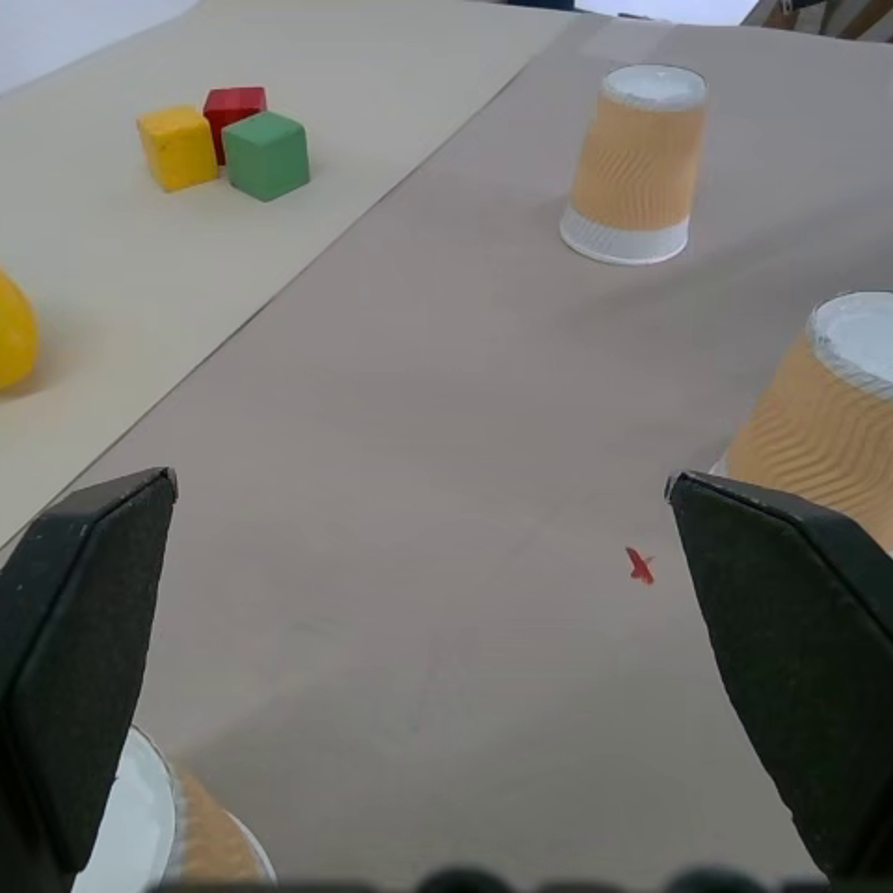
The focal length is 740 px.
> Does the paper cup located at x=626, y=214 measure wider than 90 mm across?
no
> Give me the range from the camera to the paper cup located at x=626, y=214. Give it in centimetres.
39.7 cm
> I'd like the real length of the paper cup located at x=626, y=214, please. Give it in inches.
4.0 in
